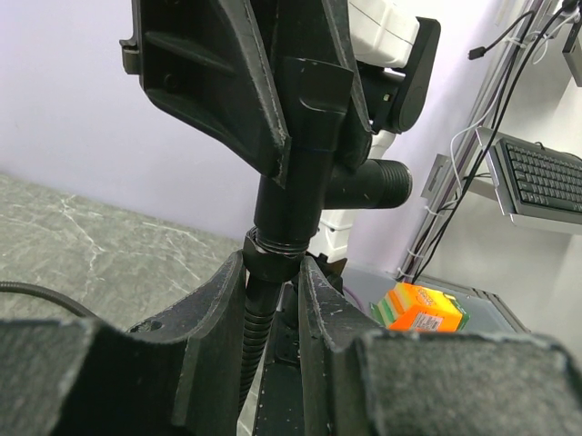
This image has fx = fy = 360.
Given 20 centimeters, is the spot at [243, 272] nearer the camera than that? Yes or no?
yes
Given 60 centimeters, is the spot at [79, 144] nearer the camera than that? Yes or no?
no
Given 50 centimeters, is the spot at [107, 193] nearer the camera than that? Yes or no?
no
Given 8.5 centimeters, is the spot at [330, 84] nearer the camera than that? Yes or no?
no
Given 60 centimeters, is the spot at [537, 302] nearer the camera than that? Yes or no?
no
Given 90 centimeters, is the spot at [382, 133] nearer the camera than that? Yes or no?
yes
